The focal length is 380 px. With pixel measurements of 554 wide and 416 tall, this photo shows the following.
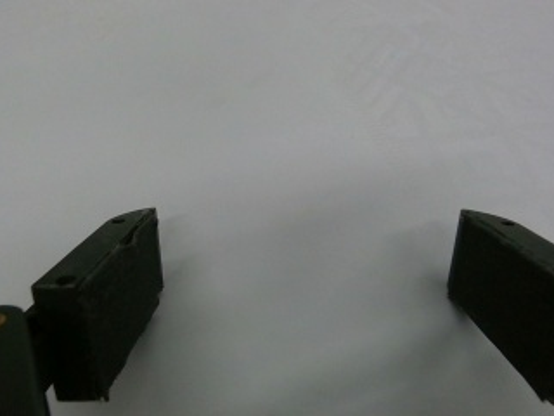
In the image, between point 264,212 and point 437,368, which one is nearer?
point 437,368

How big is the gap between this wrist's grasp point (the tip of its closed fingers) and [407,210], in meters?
0.037

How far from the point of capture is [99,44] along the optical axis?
16.2 cm

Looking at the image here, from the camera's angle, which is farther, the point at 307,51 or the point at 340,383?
the point at 307,51

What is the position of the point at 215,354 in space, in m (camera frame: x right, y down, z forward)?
(-0.017, 0.040, 0.103)

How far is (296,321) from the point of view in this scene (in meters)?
0.107

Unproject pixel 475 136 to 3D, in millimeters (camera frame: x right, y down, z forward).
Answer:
(71, -26, 135)

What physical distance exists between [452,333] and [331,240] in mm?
42

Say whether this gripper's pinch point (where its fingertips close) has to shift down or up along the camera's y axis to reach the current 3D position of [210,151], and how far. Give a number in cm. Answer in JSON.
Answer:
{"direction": "up", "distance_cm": 2.8}

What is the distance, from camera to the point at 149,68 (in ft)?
0.505

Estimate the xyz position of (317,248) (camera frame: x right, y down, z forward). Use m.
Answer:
(0.012, 0.013, 0.117)

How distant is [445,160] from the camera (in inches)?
5.15

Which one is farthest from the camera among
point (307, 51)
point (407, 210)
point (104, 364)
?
point (307, 51)

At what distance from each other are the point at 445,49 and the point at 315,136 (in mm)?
71

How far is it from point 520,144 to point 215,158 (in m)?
0.107

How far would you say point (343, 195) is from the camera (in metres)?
0.125

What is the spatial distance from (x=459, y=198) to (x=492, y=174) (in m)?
0.016

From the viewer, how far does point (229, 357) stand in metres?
0.102

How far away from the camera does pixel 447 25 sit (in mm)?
162

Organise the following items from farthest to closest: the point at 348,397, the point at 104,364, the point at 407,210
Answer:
the point at 407,210, the point at 348,397, the point at 104,364

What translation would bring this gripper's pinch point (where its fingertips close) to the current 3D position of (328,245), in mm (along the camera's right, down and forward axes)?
(9, 4, 3)

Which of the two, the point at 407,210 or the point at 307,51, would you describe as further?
the point at 307,51

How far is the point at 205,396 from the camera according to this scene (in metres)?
0.098

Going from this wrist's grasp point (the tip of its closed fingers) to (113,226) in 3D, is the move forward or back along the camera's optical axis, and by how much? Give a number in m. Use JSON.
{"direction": "back", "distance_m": 0.031}

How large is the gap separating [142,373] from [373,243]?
0.250 ft

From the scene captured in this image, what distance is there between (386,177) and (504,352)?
0.065 meters

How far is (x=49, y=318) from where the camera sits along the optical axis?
0.062 m
